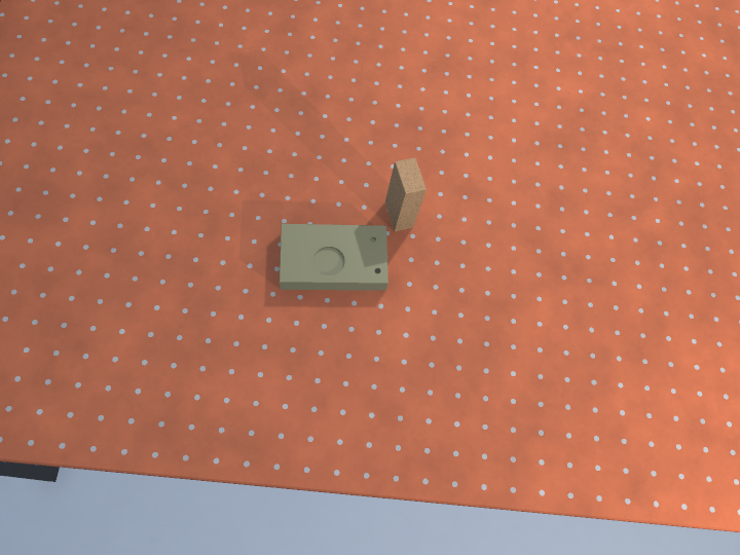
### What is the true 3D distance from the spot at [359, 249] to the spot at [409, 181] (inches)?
4.2

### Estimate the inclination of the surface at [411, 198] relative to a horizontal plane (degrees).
90

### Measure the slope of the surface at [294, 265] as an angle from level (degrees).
0

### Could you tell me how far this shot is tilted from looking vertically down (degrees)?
22

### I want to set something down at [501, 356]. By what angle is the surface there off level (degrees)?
0

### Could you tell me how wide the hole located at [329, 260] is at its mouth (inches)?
1.5

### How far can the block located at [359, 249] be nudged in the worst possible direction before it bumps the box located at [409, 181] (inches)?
0.6

